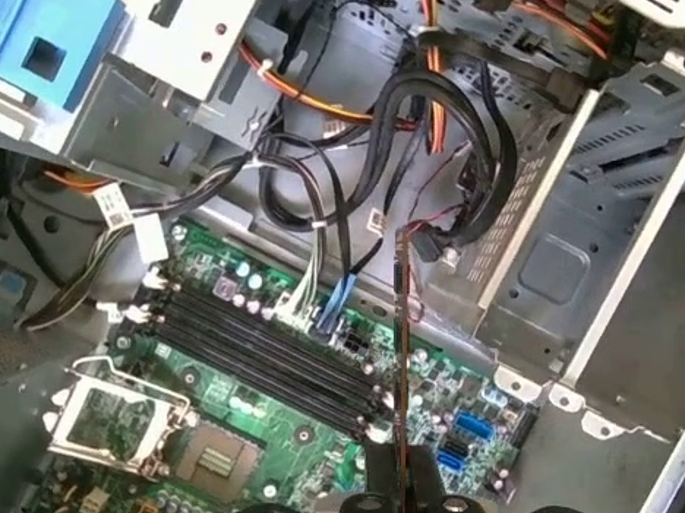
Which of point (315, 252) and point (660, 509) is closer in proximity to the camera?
point (660, 509)

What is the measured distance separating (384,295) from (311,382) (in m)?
0.067

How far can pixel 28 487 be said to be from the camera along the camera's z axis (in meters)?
0.346

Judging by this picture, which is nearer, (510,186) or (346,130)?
(510,186)

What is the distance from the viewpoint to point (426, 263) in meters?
0.338

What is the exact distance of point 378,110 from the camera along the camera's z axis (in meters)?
0.269

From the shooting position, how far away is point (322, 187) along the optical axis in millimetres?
350

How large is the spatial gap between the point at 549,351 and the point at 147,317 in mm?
238

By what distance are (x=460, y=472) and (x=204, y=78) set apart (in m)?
0.266

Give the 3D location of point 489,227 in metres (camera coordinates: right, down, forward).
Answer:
(0.065, -0.013, 0.256)

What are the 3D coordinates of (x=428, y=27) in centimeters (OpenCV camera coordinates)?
(4.0, -10.6, 27.0)

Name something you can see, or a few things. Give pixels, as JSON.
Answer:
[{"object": "cables", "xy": [406, 79]}]

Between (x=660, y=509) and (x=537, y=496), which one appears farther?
(x=537, y=496)

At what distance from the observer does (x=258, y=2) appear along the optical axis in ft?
0.633

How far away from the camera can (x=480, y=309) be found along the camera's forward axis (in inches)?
8.36

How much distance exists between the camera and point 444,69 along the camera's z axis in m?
0.293

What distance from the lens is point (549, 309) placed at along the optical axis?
35.1 centimetres

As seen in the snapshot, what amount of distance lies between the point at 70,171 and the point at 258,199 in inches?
3.99
